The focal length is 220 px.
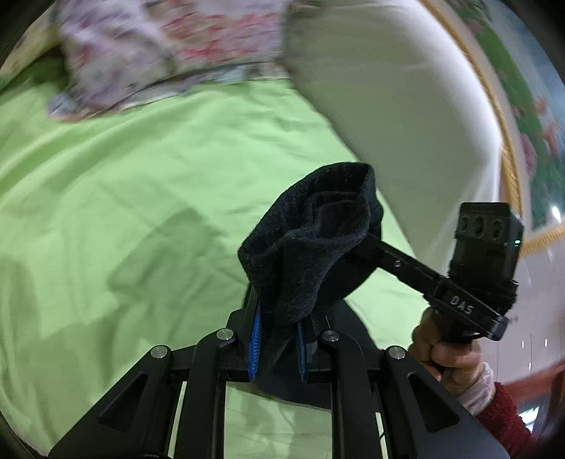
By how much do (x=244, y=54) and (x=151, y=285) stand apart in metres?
0.359

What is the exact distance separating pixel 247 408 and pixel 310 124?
1.688 ft

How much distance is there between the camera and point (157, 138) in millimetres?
215

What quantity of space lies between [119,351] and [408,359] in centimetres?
22.4

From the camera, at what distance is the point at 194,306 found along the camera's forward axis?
0.697ft

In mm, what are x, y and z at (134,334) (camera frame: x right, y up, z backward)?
(-138, -94, -161)

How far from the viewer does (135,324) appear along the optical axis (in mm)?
165

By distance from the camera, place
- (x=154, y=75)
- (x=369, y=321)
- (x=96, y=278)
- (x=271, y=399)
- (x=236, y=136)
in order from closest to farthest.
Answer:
(x=96, y=278) → (x=154, y=75) → (x=271, y=399) → (x=236, y=136) → (x=369, y=321)

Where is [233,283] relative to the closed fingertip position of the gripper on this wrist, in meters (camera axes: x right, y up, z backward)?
(-0.053, -0.020, -0.122)

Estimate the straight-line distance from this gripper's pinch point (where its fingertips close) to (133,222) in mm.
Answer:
167

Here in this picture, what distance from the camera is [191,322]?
204 millimetres

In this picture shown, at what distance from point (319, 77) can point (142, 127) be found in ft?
1.303

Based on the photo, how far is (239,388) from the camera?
212mm

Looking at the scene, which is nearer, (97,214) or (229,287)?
(97,214)

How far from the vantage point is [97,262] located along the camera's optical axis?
0.508ft

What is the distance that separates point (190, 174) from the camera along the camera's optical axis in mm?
246

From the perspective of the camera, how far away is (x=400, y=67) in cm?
29.4

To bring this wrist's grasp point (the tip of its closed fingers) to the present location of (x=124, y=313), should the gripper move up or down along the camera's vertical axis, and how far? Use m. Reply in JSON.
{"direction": "down", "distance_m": 0.038}

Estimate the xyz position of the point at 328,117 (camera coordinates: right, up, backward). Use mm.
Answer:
(120, 285, -456)

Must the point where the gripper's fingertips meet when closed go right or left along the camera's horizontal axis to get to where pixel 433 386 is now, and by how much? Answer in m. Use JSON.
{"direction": "right", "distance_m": 0.053}

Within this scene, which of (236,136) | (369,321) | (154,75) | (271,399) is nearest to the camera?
(154,75)

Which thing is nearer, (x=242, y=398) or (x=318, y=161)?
(x=242, y=398)

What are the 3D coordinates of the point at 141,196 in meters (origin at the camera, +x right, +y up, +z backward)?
(-0.148, 0.043, -0.201)

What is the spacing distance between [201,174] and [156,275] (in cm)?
13.5

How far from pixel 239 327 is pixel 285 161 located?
331mm

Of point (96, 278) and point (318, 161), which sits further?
point (318, 161)

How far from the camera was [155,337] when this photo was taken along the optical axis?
0.174 meters
